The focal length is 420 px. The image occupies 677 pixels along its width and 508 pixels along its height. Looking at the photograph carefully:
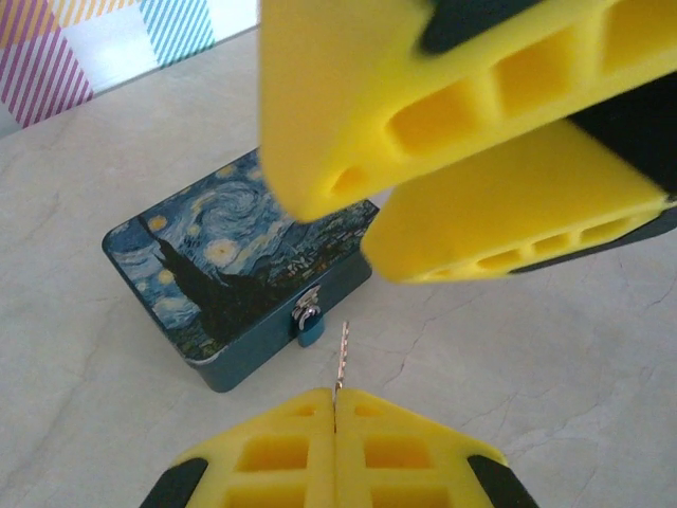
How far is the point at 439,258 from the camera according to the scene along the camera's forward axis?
0.317 ft

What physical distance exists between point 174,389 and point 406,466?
10.97 inches

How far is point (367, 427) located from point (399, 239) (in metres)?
0.047

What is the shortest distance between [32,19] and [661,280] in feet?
2.164

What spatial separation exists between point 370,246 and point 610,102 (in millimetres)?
63

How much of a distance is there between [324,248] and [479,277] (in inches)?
7.77

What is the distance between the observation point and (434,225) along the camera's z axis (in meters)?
0.100

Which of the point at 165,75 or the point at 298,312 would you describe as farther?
the point at 165,75

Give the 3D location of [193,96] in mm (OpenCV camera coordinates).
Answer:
(-169, -193, 502)

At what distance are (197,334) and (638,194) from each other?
0.235 meters

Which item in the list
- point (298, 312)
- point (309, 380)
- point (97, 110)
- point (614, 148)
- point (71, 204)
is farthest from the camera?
point (97, 110)

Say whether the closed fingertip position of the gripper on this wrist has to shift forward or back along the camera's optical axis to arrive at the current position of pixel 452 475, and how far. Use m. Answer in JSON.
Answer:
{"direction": "back", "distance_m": 0.034}

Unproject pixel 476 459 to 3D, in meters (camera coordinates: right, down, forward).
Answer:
(0.022, 0.031, 0.062)

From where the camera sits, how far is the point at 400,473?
6.0 cm

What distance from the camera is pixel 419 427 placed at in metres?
0.072

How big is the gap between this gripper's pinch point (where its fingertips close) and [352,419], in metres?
0.019

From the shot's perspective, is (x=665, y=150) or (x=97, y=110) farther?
(x=97, y=110)

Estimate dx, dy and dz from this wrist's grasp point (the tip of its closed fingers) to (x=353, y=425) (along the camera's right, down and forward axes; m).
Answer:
(0.003, -0.005, -0.020)

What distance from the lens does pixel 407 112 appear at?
0.176ft

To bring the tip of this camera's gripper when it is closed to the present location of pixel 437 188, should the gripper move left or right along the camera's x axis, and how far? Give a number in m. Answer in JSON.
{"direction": "right", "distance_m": 0.025}

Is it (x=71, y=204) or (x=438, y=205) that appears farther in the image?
(x=71, y=204)

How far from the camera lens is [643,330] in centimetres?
35.3

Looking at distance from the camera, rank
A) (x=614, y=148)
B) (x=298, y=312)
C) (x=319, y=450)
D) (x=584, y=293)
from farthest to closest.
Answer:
(x=584, y=293) → (x=298, y=312) → (x=614, y=148) → (x=319, y=450)

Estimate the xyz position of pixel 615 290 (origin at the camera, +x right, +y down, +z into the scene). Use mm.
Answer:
(257, 32, 374)

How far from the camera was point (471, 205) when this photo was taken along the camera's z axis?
9.8 cm

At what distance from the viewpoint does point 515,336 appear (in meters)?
0.346

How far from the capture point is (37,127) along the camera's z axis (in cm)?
45.9
